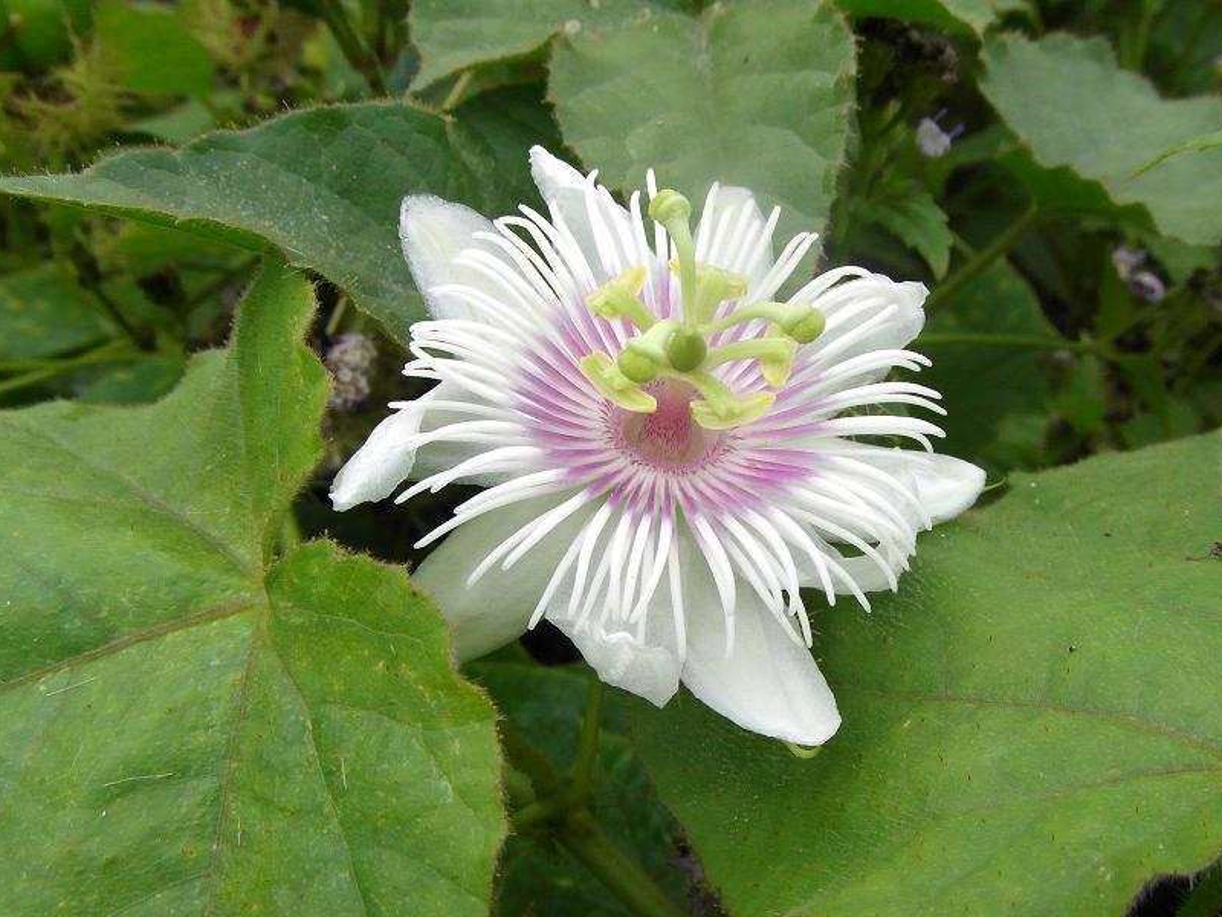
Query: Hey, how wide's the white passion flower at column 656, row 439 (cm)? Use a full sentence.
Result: A gripper closing on the white passion flower at column 656, row 439 needs an opening of about 4.0 cm.
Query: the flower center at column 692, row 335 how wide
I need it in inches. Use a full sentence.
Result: To grasp the flower center at column 692, row 335, the gripper must open about 0.6 in.
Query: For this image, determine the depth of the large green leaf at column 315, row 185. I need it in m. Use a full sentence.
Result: From the lens, the large green leaf at column 315, row 185 is about 0.151 m away.
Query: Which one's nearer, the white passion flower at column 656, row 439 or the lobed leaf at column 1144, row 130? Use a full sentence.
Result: The white passion flower at column 656, row 439 and the lobed leaf at column 1144, row 130 differ in depth, and the closer of them is the white passion flower.
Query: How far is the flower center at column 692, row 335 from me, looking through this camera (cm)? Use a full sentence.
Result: Along the camera's viewing axis, the flower center at column 692, row 335 is 13.7 cm out.
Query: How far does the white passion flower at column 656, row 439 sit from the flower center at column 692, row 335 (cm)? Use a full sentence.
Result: The distance of the flower center at column 692, row 335 from the white passion flower at column 656, row 439 is about 0.9 cm.
